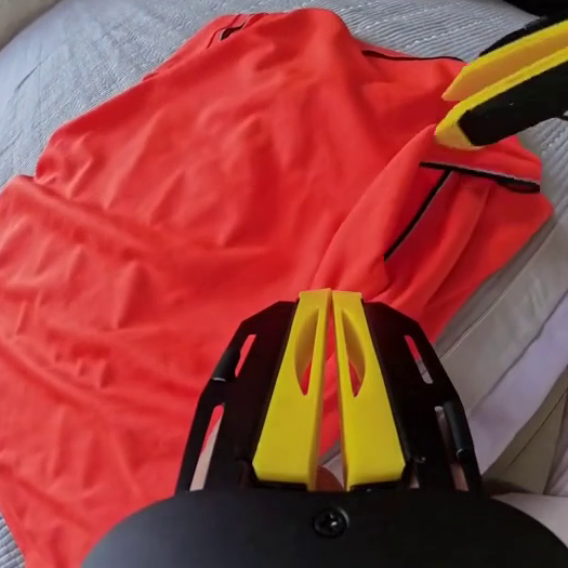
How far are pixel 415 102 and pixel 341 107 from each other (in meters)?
0.074

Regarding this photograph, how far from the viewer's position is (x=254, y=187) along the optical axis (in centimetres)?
25.2

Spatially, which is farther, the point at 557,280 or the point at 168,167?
the point at 168,167

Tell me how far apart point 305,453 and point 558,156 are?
15.09 inches

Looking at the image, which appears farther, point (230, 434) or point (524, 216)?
point (524, 216)

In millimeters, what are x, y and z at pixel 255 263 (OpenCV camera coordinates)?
(-22, -16, 239)

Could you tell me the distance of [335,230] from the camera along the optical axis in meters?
0.228

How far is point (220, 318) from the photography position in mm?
231

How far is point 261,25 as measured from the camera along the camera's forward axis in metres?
0.285

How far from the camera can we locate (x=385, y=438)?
0.213ft

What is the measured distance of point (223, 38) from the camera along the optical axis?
348mm

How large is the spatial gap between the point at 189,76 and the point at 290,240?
25.1 centimetres

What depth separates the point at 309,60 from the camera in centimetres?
25.8

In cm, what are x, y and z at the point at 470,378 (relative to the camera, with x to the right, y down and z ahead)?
(13.5, 7.1, 19.1)

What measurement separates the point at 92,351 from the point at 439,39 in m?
0.554

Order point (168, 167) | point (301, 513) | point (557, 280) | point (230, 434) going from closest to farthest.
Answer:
point (301, 513)
point (230, 434)
point (557, 280)
point (168, 167)

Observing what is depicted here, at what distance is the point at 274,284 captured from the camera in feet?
0.764

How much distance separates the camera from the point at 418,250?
20.5cm

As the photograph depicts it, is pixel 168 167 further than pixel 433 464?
Yes

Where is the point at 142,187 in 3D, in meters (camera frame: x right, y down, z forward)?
(-0.142, -0.093, 0.281)

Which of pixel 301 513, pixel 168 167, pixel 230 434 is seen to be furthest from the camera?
pixel 168 167

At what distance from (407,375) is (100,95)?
0.579 metres

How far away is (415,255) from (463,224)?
0.048m
